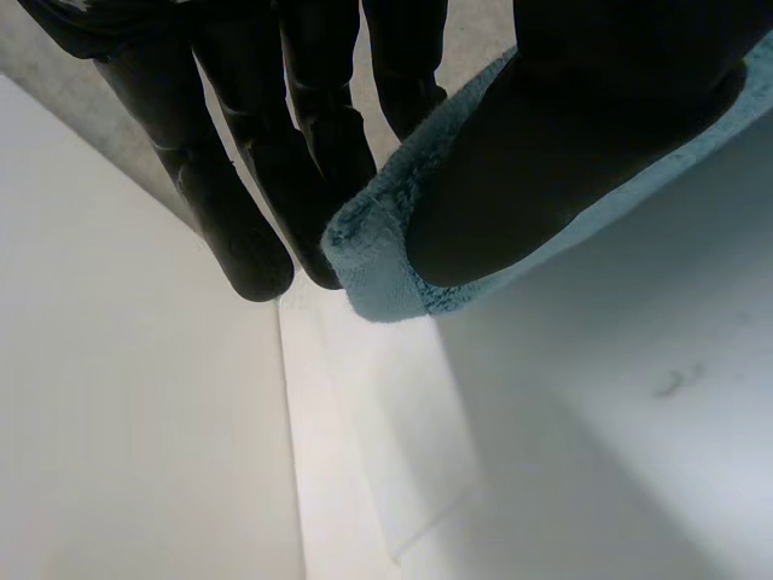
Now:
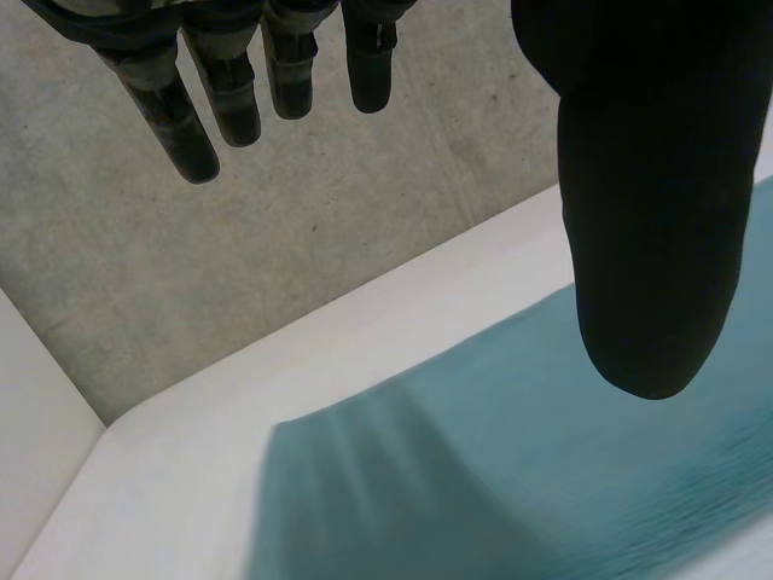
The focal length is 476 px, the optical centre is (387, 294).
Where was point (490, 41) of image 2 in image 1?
out of view
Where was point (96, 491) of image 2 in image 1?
[304, 329]
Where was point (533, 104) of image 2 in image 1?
out of view
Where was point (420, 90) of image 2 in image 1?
out of view
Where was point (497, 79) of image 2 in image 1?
out of view
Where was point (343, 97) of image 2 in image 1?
out of view
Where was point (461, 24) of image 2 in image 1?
out of view
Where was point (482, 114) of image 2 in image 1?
out of view
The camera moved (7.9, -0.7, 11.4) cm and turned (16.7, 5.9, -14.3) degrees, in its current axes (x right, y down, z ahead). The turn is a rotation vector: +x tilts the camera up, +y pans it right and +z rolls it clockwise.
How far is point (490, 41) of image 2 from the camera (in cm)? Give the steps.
Same point in image 1: out of view, so can't triangulate
Depth ≈ 64.8 cm
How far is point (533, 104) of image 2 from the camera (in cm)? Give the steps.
Same point in image 1: out of view, so can't triangulate
Depth ≈ 68.4 cm
